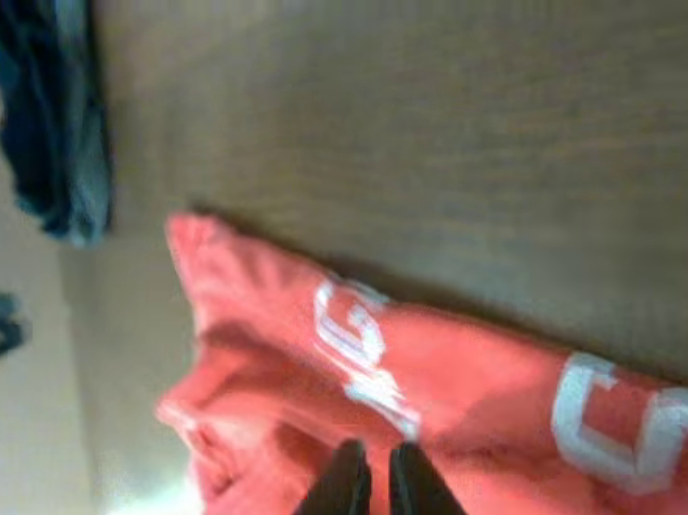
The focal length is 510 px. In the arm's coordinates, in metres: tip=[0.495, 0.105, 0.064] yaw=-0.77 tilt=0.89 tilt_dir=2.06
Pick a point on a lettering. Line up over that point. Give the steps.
Lettering: at (663, 437)
Spot straight below the gripper: (555, 384)
Error right in the image ≈ 0.028 m
Error up in the image ≈ -0.004 m
Image right, in the arm's axes = (cos(yaw), sin(yaw)) = (cos(-0.77), sin(-0.77)) = (0.718, -0.696)
Image up, in the arm's axes = (-sin(yaw), cos(yaw)) = (0.696, 0.718)
Move = error right × image right + error up × image up = 0.028 × (0.718, -0.696) + (-0.004) × (0.696, 0.718) = (0.017, -0.022) m
New position = tip + move = (0.495, 0.105) + (0.017, -0.022) = (0.512, 0.083) m
Distance to move = √(0.017² + (-0.022)²) = 0.028 m
Lined up already (within 0.02 m)? 0.028 ≥ 0.02, so no
